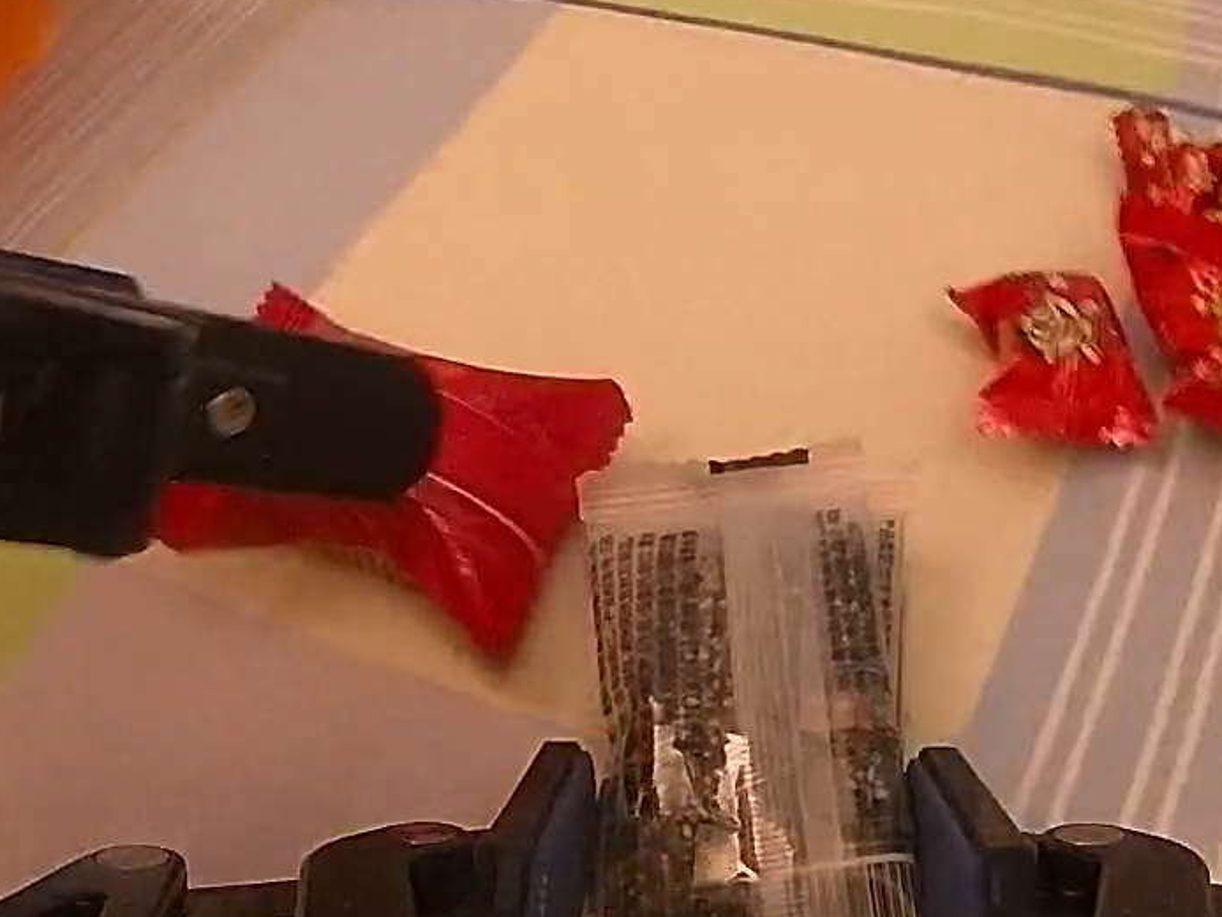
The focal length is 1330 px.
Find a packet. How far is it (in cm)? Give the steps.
Location: (1071, 383)
Opposite edges: (1034, 273), (1071, 442)
Span in pixels = √((1071 - 1034)² + (442 - 273)²) = 173 px
True span ≈ 2.9 cm
Distance = focal length × true span / span in pixels = 1330 × 2.9 / 173 = 22.3 cm
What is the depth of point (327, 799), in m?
0.181
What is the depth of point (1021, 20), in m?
0.291
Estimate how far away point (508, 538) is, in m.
0.194
